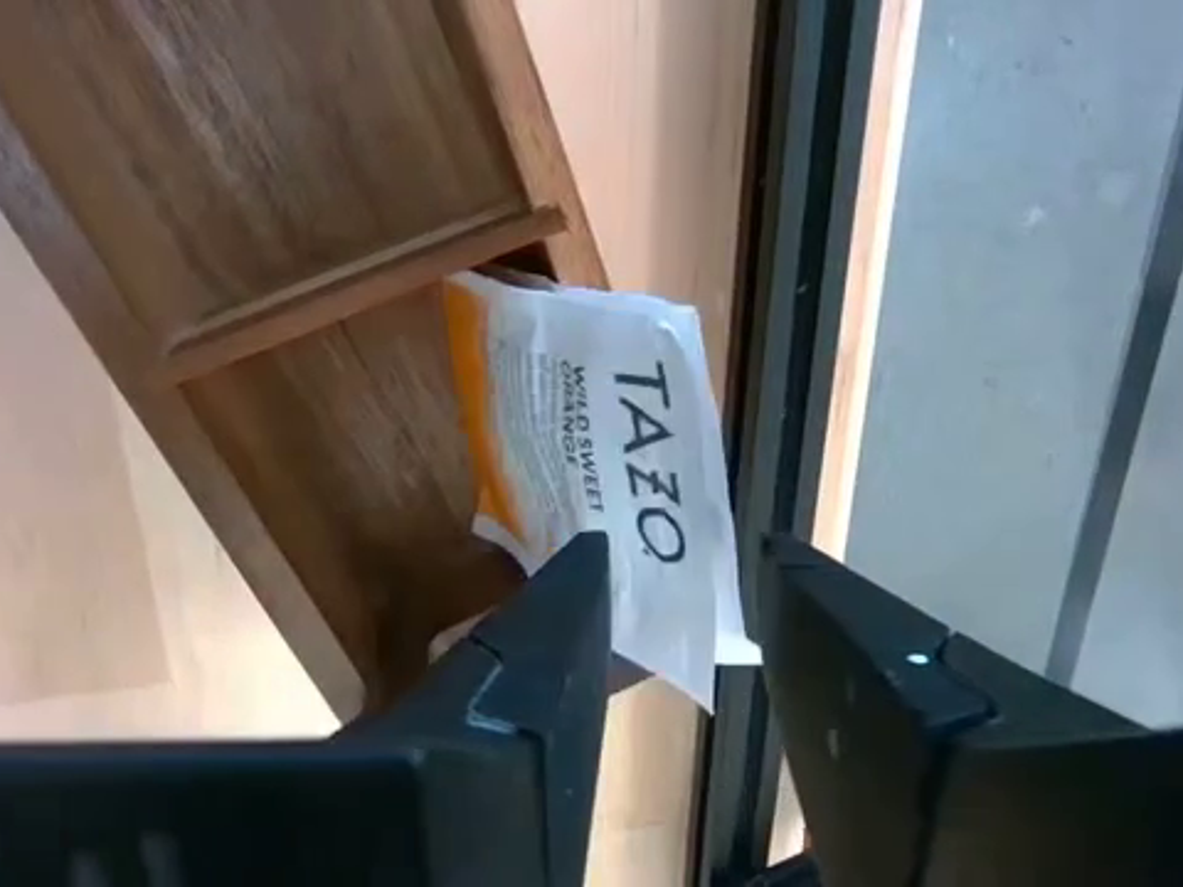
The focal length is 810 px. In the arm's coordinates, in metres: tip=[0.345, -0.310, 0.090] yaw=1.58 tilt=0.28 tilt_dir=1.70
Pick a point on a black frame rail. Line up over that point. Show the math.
Black frame rail: at (799, 272)
Going straight down, the gripper lands at: (565, 402)
Offset right in the picture: about 0.054 m
Offset up in the picture: about 0.030 m
Picture right, in the arm's axes = (cos(yaw), sin(yaw)) = (cos(1.58), sin(1.58)) = (-0.009, 1.000)
Picture up, in the arm's axes = (-sin(yaw), cos(yaw)) = (-1.000, -0.009)
Move = offset right * picture right + offset up * picture up = 0.054 * (-0.009, 1.000) + 0.030 * (-1.000, -0.009) = (-0.030, 0.054) m
Goal = tip + move = (0.345, -0.310) + (-0.030, 0.054) = (0.315, -0.256) m
Length of the move = sqrt((-0.030)^2 + 0.054^2) = 0.062 m
Lined up already (within 0.02 m)? 0.062 >= 0.02, so no
